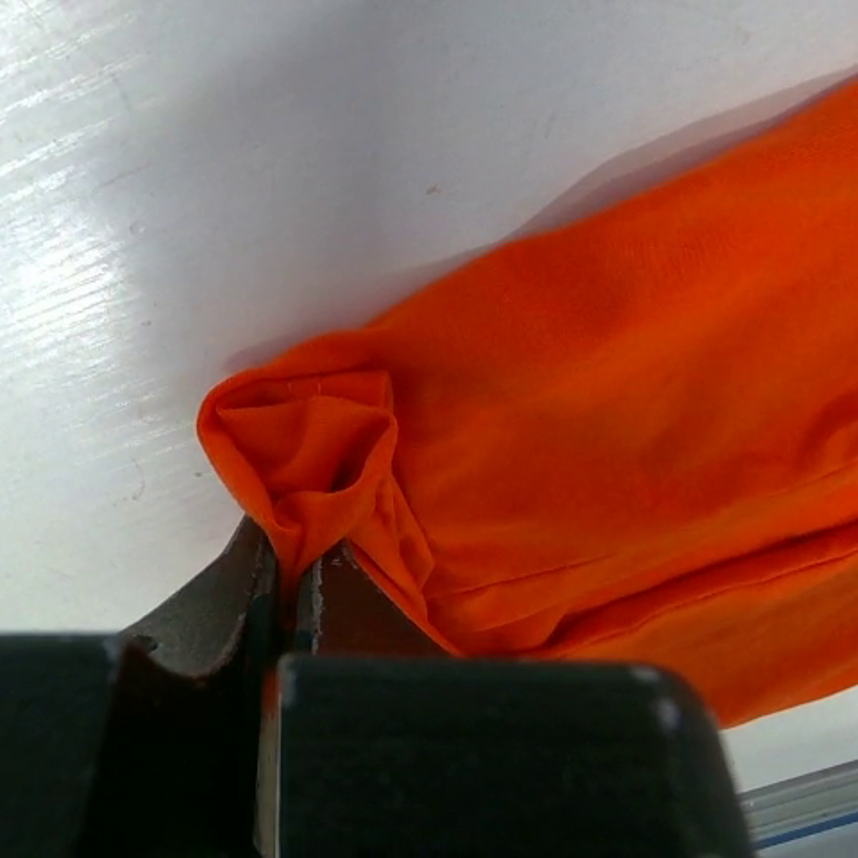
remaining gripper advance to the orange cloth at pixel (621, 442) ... 0.8 in
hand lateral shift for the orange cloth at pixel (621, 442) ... right by 2.8 in
